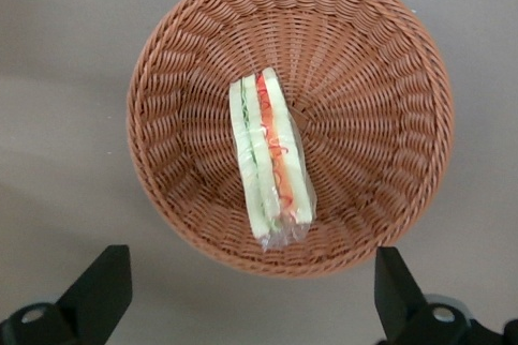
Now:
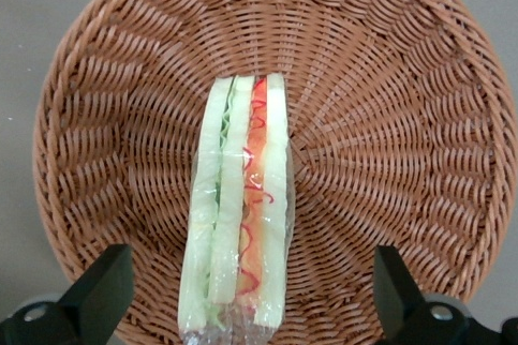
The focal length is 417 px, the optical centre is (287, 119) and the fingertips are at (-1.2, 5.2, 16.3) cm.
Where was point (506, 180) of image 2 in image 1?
[445, 138]
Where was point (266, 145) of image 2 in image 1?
[273, 117]
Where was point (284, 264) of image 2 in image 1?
[305, 185]
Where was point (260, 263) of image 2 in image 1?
[290, 189]
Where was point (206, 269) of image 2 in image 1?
[260, 201]
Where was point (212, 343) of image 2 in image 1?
[276, 239]
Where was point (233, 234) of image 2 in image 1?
[269, 177]
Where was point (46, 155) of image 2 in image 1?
[136, 140]
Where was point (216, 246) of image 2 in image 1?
[261, 187]
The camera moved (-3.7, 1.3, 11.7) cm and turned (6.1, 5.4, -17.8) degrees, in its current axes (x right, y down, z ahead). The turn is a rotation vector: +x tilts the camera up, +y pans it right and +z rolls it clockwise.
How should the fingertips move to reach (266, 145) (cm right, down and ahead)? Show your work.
In image 1: (273, 117)
Lens distortion: small
Corrected for the turn = (273, 117) rotated by (-6.1, -5.4, 17.8) degrees = (228, 151)
Disparity in x = 228 − 266 = -38 px
Pixels from centre = 228 − 287 = -59 px
Depth = (focal length × move right − pixels from centre × move ahead) ÷ disparity = (417 × (-3.7) − (-59) × 11.7) ÷ (-38) = (-1542.9 − (-690.3)) ÷ (-38) = -852.6 ÷ (-38) = 22.4 cm
Right of the camera = (x − centre x) × depth ÷ focal length = (266 − 287) × 22.4 ÷ 417 = -1.1 cm
Down from the camera = (y − centre y) × depth ÷ focal length = (145 − 119) × 22.4 ÷ 417 = 1.4 cm
Offset = (right, down, depth) − fingertips = (-1.1, 1.4, 22.4) − (-1.2, 5.2, 16.3) = (0.1, -3.8, 6.1) cm
Between the fingers? no
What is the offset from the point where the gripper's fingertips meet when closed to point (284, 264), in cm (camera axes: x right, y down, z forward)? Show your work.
In image 1: (305, 185)
Lens distortion: small
Corrected for the turn = (305, 185) rotated by (-6.1, -5.4, 17.8) degrees = (238, 227)
Disparity in x = 238 − 284 = -46 px
Pixels from centre = 238 − 287 = -49 px
Depth = (focal length × move right − pixels from centre × move ahead) ÷ disparity = (417 × (-3.7) − (-49) × 11.7) ÷ (-46) = (-1542.9 − (-573.3)) ÷ (-46) = -969.6 ÷ (-46) = 21.1 cm
Right of the camera = (x − centre x) × depth ÷ focal length = (284 − 287) × 21.1 ÷ 417 = -0.2 cm
Down from the camera = (y − centre y) × depth ÷ focal length = (264 − 119) × 21.1 ÷ 417 = 7.3 cm
Offset = (right, down, depth) − fingertips = (-0.2, 7.3, 21.1) − (-1.2, 5.2, 16.3) = (1.0, 2.1, 4.8) cm
Between the fingers? no
